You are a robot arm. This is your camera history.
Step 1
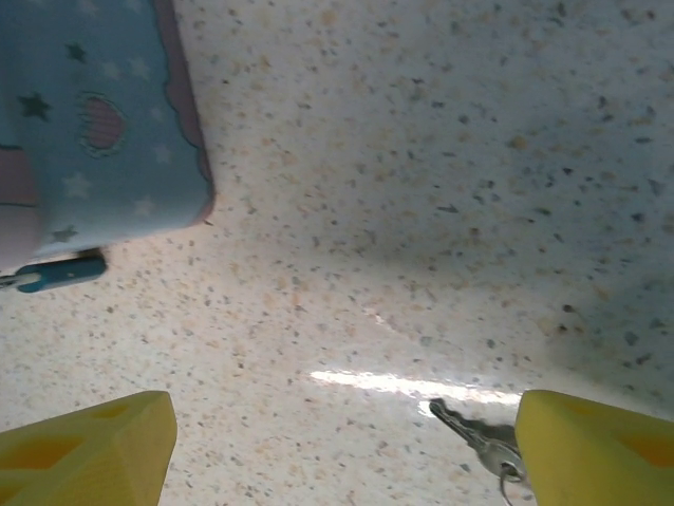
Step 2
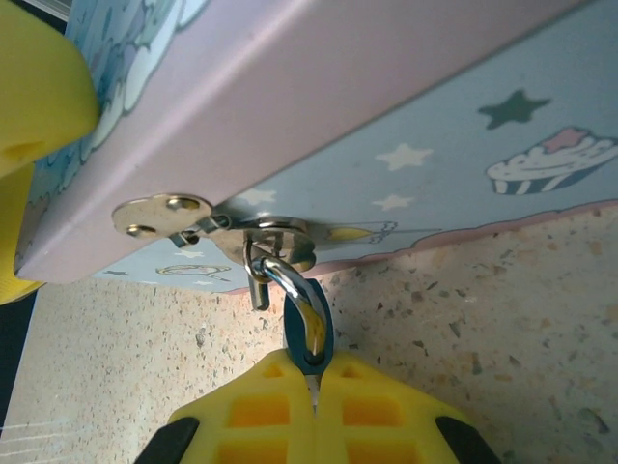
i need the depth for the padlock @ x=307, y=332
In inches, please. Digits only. 3.4
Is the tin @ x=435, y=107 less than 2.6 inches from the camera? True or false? True.
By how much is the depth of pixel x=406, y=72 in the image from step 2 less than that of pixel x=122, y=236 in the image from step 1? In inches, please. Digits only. 3.4
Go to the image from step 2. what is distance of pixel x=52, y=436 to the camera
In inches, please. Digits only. 12.1
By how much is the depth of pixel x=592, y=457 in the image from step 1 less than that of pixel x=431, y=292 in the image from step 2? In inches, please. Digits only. 1.1
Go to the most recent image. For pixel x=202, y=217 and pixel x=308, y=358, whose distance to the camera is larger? pixel x=308, y=358
